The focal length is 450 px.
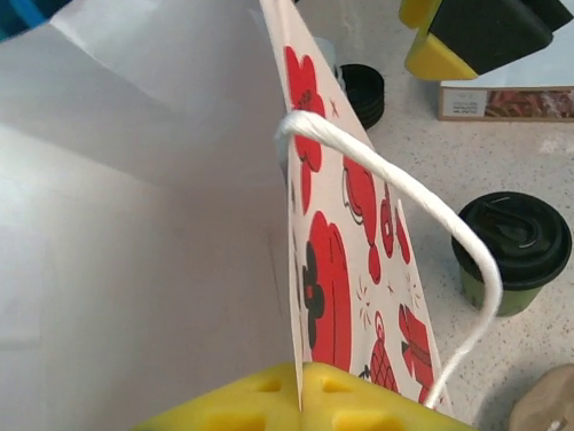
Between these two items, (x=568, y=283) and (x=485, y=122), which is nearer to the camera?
(x=568, y=283)

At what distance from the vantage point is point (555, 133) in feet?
1.726

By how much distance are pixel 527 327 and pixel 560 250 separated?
115 mm

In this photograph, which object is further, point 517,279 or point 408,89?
point 408,89

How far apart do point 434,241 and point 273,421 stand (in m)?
0.456

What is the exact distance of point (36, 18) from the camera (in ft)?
1.676

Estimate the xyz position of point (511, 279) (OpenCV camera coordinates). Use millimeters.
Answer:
(171, 48, 334)

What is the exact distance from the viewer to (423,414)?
68 mm

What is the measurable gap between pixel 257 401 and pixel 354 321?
9.1cm

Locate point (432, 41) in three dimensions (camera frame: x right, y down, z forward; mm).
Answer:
(71, -85, 218)

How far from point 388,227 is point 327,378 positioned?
17.7 cm

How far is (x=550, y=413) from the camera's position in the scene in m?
0.350

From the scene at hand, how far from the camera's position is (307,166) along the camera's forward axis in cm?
13.2

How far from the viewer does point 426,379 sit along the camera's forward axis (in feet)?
0.831

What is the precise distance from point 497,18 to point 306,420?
0.670ft

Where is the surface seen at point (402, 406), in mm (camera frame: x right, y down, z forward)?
(19, 31, 70)

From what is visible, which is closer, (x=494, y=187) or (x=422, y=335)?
(x=422, y=335)

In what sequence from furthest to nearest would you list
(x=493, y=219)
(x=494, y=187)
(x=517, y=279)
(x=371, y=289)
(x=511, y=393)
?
(x=494, y=187) → (x=511, y=393) → (x=493, y=219) → (x=517, y=279) → (x=371, y=289)

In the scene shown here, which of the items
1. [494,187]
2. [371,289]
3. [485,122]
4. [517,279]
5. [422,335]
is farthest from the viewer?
[485,122]

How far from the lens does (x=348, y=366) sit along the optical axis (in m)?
0.141

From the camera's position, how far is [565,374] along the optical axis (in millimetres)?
348

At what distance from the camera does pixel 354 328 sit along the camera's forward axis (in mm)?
157

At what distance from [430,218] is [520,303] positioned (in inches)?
6.03
